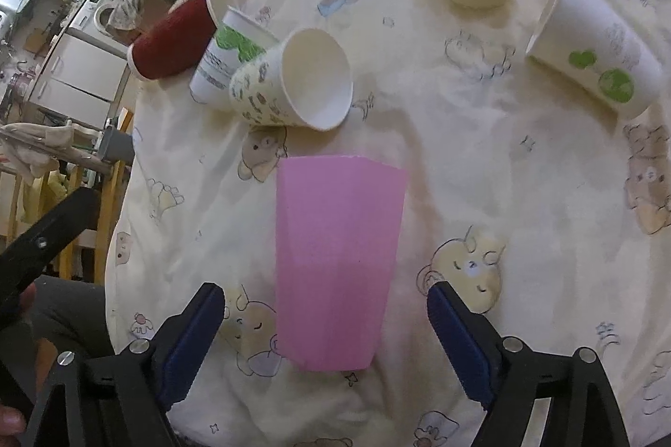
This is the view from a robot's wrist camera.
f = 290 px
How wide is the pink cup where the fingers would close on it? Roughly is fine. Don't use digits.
five centimetres
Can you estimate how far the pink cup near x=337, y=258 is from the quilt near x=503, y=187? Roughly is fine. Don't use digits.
ten centimetres
